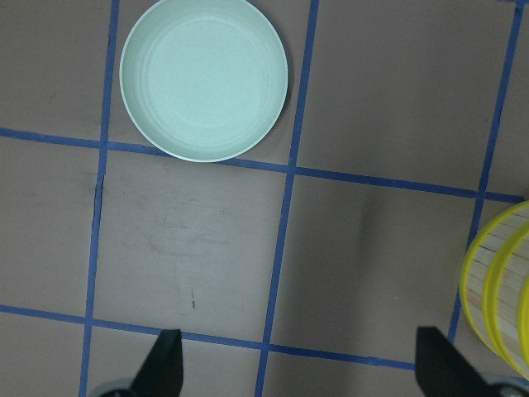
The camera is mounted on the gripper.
Q1. For a straight-on approach to the plate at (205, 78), what lateral and vertical repositioning does the gripper need first? (Unit: cm)
A1. Left: 8.9 centimetres, up: 17.4 centimetres

Q2. tcp to the plate along the approach axis, how far
(Unit: cm)
A2. About 33.4 centimetres

